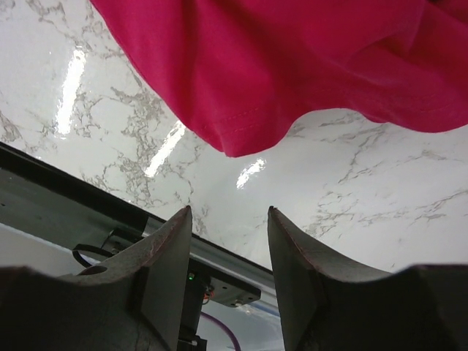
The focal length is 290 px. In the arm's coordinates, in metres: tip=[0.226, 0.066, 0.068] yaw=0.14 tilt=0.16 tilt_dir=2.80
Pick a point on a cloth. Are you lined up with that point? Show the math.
Cloth: at (239, 67)
Where the gripper would land: (242, 142)
Offset right in the picture ≈ 0.001 m
Offset up in the picture ≈ 0.063 m
Picture right, in the arm's axes = (cos(yaw), sin(yaw)) = (cos(0.14), sin(0.14)) = (0.990, 0.140)
Picture up, in the arm's axes = (-sin(yaw), cos(yaw)) = (-0.140, 0.990)
Move = offset right × picture right + offset up × picture up = 0.001 × (0.990, 0.140) + 0.063 × (-0.140, 0.990) = (-0.008, 0.063) m
New position = tip + move = (0.226, 0.066) + (-0.008, 0.063) = (0.218, 0.129) m
Distance to move = √((-0.008)² + 0.063²) = 0.064 m
Lined up (within 0.02 m)? 0.064 ≥ 0.02, so no
